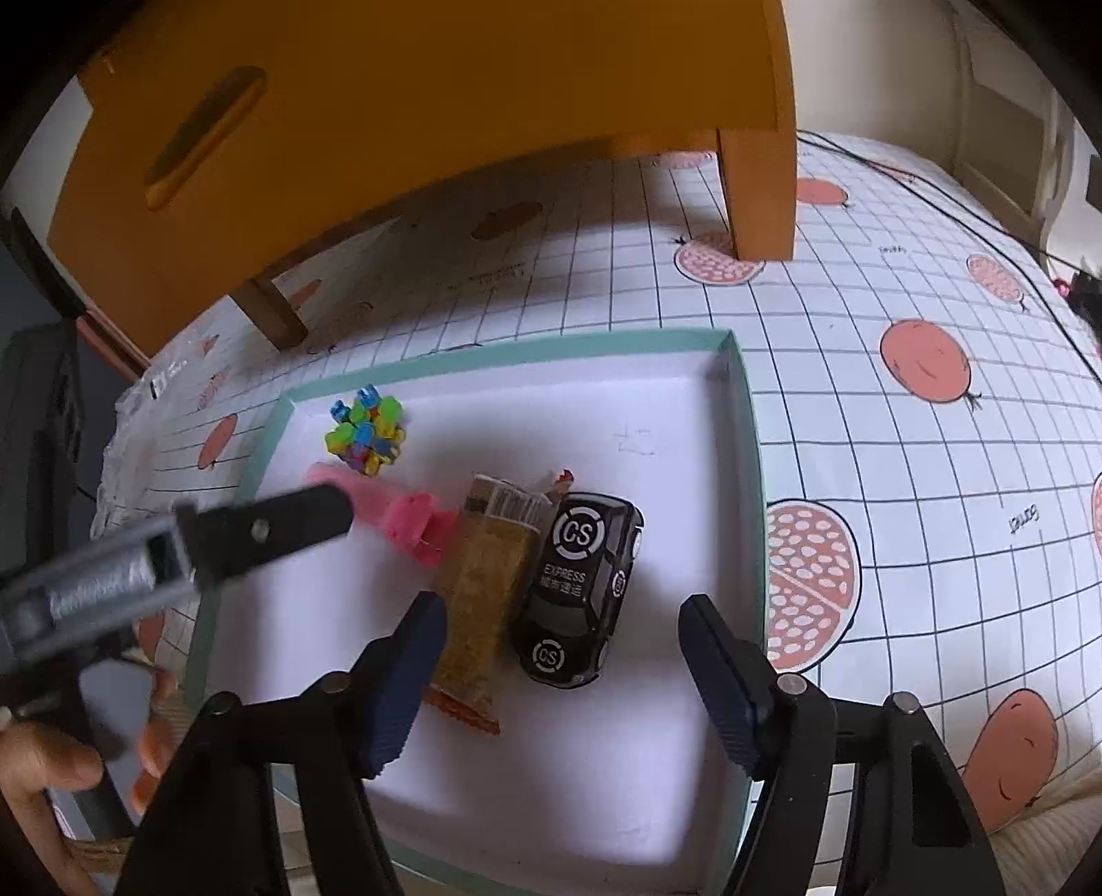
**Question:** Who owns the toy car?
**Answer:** I can't tell from the photo who owns the toy car.

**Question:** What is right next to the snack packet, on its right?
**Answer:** A black toy car is right next to the snack packet, on its right.

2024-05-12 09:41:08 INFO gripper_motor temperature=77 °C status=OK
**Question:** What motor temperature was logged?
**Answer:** The logged gripper motor temperature was 77 °C.

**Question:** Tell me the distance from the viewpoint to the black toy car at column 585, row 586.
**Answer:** about 138 mm

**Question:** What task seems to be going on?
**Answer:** A gripper seems to be reaching into a tray to pick up one of the small items.

